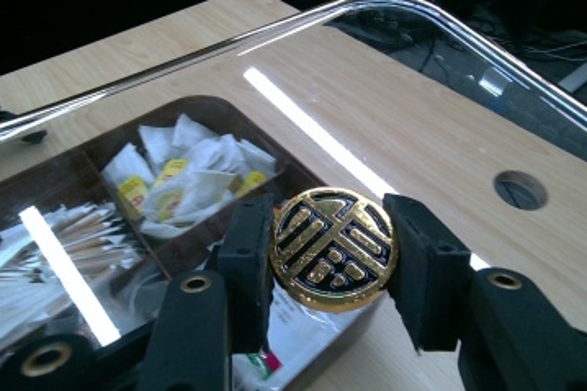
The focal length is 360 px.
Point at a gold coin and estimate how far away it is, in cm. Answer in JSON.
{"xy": [334, 251], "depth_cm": 8.8}
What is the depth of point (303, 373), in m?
0.20
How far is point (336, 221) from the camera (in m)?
0.09
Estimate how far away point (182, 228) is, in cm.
26.2
